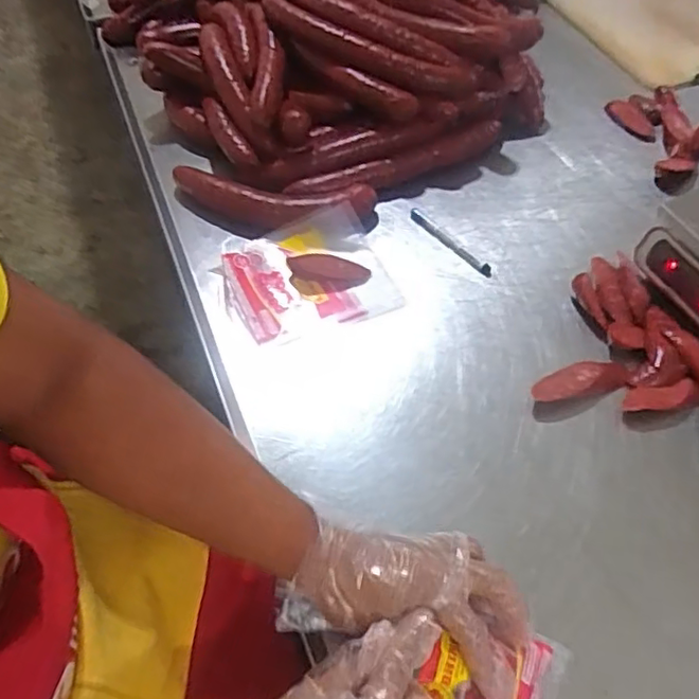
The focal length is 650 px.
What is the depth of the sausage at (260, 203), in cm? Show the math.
Edges: (173, 180), (377, 201)
Physical size ≈ 26.2 cm
Size in the image = √((377 − 173)² + (201 − 180)²) = 205 px
Distance from the camera = focal length × physical size / size in the image = 650 × 26.2 / 205 = 83.1 cm
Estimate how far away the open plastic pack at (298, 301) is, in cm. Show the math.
Edges: (223, 302), (396, 285)
Physical size ≈ 20.7 cm
Size in the image = √((396 − 223)² + (302 − 285)²) = 174 px
Distance from the camera = focal length × physical size / size in the image = 650 × 20.7 / 174 = 77.3 cm
